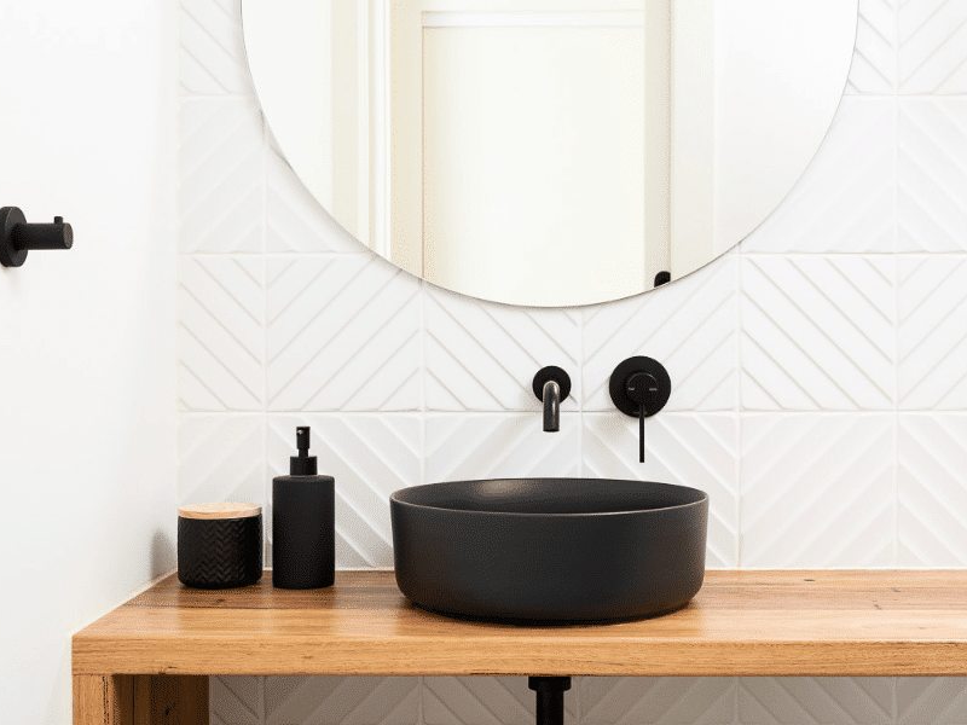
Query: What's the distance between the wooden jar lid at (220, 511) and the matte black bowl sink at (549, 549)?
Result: 1.5 feet.
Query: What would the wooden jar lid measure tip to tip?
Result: 0.3 feet.
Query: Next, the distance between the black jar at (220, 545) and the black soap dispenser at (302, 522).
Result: 0.3 feet.
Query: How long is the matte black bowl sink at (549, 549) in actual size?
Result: 1.1 feet.
